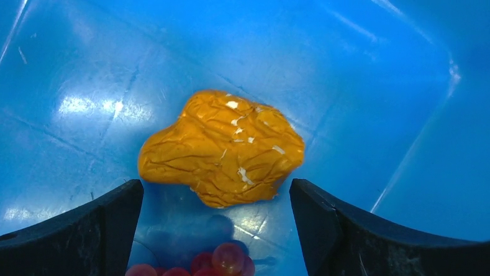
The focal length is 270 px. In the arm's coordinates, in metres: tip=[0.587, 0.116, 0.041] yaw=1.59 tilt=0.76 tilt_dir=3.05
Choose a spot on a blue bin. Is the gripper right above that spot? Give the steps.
Blue bin: pixel (87, 68)
Spot straight below the gripper: (216, 184)
Error right in the picture ≈ -0.069 m
Error up in the picture ≈ 0.063 m
Picture right, in the arm's axes = (cos(yaw), sin(yaw)) = (cos(1.59), sin(1.59)) = (-0.019, 1.000)
Picture up, in the arm's axes = (-sin(yaw), cos(yaw)) = (-1.000, -0.019)
Move = error right * picture right + error up * picture up = -0.069 * (-0.019, 1.000) + 0.063 * (-1.000, -0.019) = (-0.062, -0.070) m
Target = tip + move = (0.587, 0.116) + (-0.062, -0.070) = (0.525, 0.046) m
Distance to move = sqrt((-0.062)^2 + (-0.070)^2) = 0.094 m
Lined up (within 0.02 m)? 0.094 >= 0.02, so no
